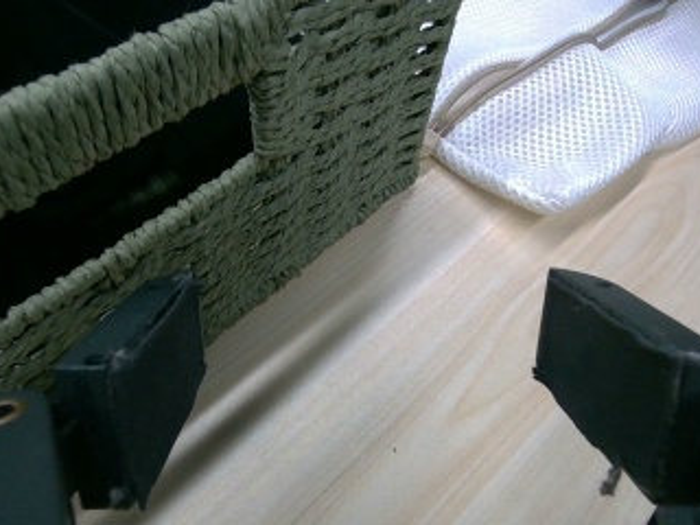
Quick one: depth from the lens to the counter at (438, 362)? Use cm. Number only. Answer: 18.5
